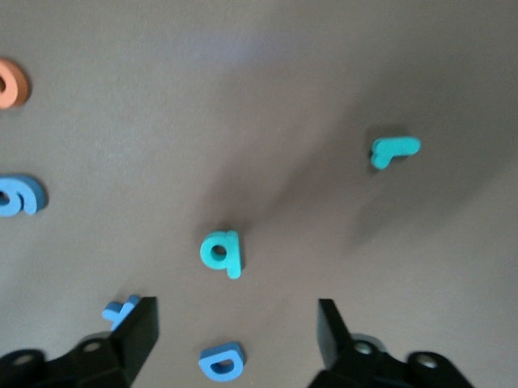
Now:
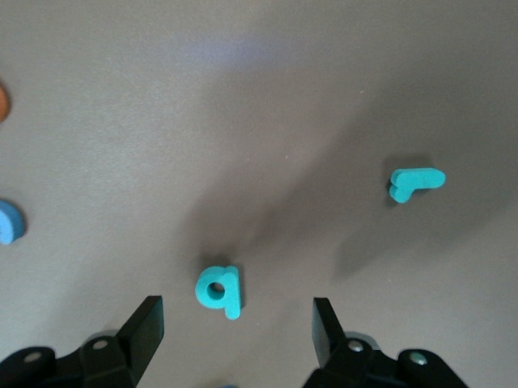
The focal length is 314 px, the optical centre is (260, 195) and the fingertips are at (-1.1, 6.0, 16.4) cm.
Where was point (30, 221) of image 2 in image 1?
[51, 194]
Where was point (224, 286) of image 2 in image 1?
[225, 248]
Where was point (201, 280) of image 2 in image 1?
[205, 244]
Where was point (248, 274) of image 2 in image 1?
[248, 238]
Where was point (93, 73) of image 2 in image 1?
[104, 58]
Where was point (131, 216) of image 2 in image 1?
[141, 187]
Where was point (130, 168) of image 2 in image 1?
[139, 144]
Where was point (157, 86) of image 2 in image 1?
[161, 69]
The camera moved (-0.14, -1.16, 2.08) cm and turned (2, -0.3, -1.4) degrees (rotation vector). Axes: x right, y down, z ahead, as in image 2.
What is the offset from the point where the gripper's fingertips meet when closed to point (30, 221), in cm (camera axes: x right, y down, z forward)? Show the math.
In image 1: (51, 194)
Lens distortion: small
Corrected for the turn = (51, 194) rotated by (-2, 0.3, 1.4) degrees = (53, 200)
Shift in x = 53 - 30 = 23 px
Pixels from centre = 53 - 260 = -207 px
Depth = (focal length * move right - pixels from centre * move ahead) / shift = (314 * (-0.14) - (-207) * 2.08) / 23 = (-43.96 - (-430.56)) / 23 = 386.6 / 23 = 16.8 cm
Right of the camera ≈ -12.5 cm
Down from the camera ≈ 1.4 cm
From the fingertips = (right, down, depth) - fingertips = (-12.5, 1.4, 16.8) - (-1.1, 6.0, 16.4) = (-11.4, -4.6, 0.4) cm
Between the fingers? no
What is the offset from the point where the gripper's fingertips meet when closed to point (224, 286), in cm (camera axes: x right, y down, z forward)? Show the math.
In image 1: (225, 248)
Lens distortion: small
Corrected for the turn = (225, 248) rotated by (-2, 0.3, 1.4) degrees = (225, 258)
Shift in y = 258 - 286 = -28 px
Pixels from centre = 258 - 195 = 63 px
Depth = (focal length * move down - pixels from centre * move ahead) / shift = (314 * (-1.16) - 63 * 2.08) / (-28) = (-364.24 - 131.04) / (-28) = -495.28 / (-28) = 17.7 cm
Right of the camera = (x - centre x) * depth / focal length = (224 - 260) * 17.7 / 314 = -2.0 cm
Down from the camera = (y - centre y) * depth / focal length = (286 - 195) * 17.7 / 314 = 5.1 cm
From the fingertips = (right, down, depth) - fingertips = (-2.0, 5.1, 17.7) - (-1.1, 6.0, 16.4) = (-0.9, -0.9, 1.3) cm
Between the fingers? maybe
